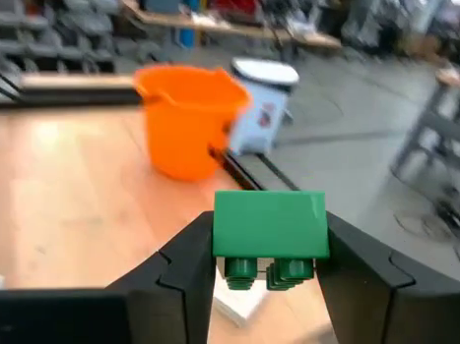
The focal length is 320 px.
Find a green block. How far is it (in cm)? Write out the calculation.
Location: (268, 222)
Edges: (214, 223), (326, 225)
Size in pixels = sqrt((326 - 214)^2 + (225 - 223)^2) = 112 px
True size: about 3.2 cm
Depth = focal length * true size / size in pixels = 320 * 3.2 / 112 = 9.1 cm
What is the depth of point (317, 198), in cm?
9.2
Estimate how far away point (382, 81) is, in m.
5.022
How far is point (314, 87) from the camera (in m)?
4.213
